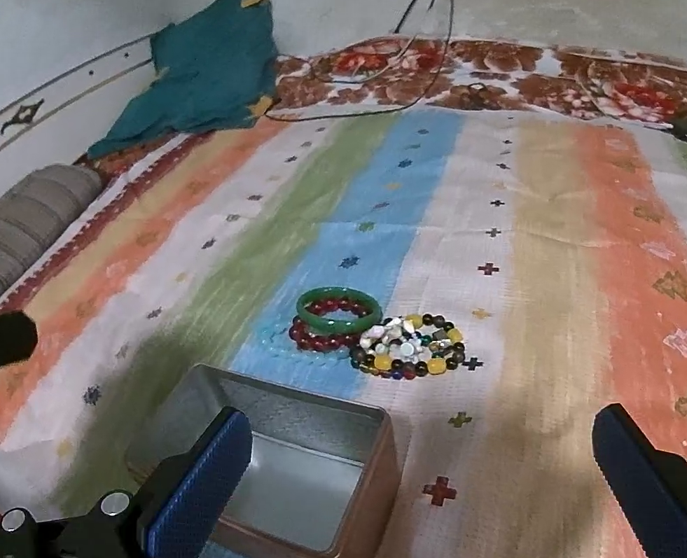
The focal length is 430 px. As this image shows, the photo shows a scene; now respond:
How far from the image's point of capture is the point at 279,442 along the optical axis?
0.956 feet

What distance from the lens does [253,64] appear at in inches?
39.65

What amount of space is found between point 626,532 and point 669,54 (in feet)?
3.605

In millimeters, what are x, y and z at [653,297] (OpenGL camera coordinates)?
(288, -16, -329)

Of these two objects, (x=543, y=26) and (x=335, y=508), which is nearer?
(x=335, y=508)

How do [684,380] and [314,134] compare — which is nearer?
[684,380]

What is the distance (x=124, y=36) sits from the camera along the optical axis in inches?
42.02

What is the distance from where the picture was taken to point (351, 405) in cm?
23.6

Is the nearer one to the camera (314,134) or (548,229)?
(548,229)

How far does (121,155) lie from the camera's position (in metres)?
0.885

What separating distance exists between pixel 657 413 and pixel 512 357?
4.97 inches

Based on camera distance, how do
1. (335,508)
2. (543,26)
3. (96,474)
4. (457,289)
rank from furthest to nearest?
(543,26)
(457,289)
(96,474)
(335,508)

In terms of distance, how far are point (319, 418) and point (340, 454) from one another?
0.038m

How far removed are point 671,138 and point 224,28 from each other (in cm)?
115.8

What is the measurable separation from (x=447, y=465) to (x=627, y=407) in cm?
14.5

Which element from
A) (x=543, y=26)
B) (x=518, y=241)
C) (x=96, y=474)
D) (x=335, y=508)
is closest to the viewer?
(x=335, y=508)

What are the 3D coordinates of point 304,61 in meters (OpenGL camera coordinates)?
(-0.129, 0.596, -1.083)

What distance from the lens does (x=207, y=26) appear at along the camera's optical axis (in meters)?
1.084

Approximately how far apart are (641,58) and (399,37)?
629mm

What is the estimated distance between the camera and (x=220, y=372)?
27.5 centimetres

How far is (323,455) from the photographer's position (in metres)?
0.277

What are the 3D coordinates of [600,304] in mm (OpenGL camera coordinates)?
(228, -22, -336)

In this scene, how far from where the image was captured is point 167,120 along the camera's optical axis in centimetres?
93.0
